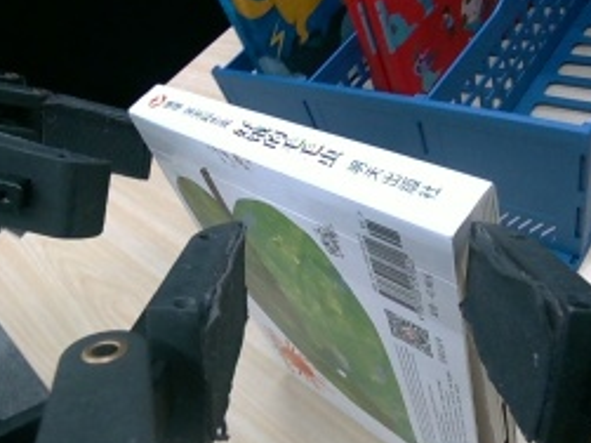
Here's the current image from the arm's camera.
- Is it the case that the surface at (x=27, y=262) lies farther from the camera than the surface at (x=206, y=269)? Answer in JSON.
- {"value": true}
- Which is further into the scene, the surface at (x=231, y=201) or the surface at (x=224, y=45)? Answer in JSON.
- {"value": "surface at (x=224, y=45)"}
- need distance the surface at (x=231, y=201) to the surface at (x=27, y=262)
Use millimetres. Answer in JSON.
- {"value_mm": 366}
- From this vantage point, how far off is the surface at (x=194, y=279)? Use millimetres. Answer in JSON.
- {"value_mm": 71}
- What's the distance to the surface at (x=286, y=22) from the camera position? Use millimetres. Answer in JSON.
- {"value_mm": 382}
- Tell me how far into the scene the surface at (x=314, y=189) sits, measured from the camera. Use millimetres. Answer in JSON.
- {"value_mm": 109}
- Could you work out the distance between the surface at (x=224, y=45) and the surface at (x=206, y=269)? Use millimetres. Answer in JSON.
- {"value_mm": 569}
